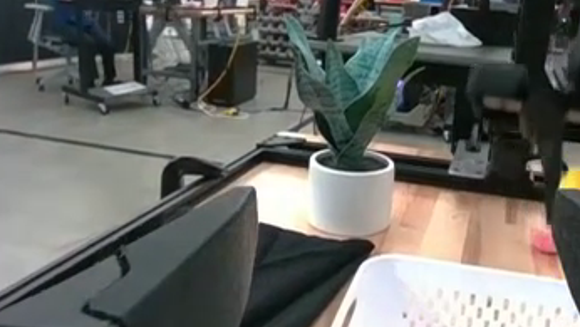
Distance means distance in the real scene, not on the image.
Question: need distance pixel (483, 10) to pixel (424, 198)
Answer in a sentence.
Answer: It's about 742 mm.

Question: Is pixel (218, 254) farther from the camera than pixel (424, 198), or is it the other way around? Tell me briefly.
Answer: Pixel (424, 198), I'd say.

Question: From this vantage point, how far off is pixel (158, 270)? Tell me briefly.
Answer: Looks like 74 mm.

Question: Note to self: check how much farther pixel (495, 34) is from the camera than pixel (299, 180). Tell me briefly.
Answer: Something like 478 mm.

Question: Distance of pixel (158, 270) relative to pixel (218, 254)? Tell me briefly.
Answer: Straight line: 15 mm.

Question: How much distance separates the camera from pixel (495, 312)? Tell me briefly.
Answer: Close to 399 mm.

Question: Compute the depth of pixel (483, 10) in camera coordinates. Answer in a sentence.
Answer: It's 1321 mm away.

